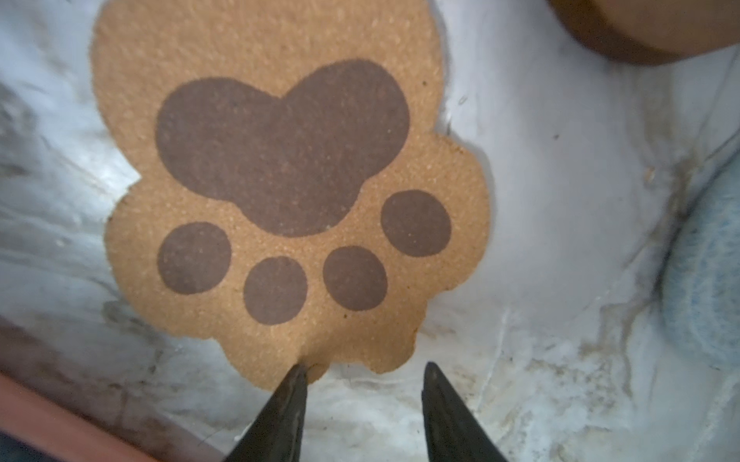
Work out whether pixel <543, 289> or the paw-shaped coaster at pixel <280, 159> is the more distant one.
Answer: pixel <543, 289>
